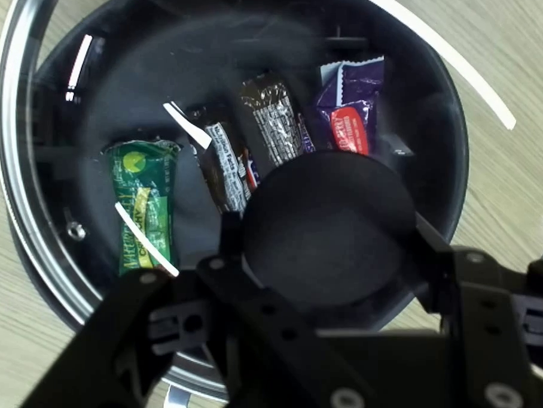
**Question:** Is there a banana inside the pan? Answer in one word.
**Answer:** No

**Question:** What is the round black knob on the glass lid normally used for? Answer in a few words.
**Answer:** Lifting the lid

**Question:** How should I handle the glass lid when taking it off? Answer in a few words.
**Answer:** Grip the knob and lift gently

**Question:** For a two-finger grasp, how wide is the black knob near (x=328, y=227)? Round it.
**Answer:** roughly 6 cm

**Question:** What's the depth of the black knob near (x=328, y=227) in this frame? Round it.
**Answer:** roughly 15 cm

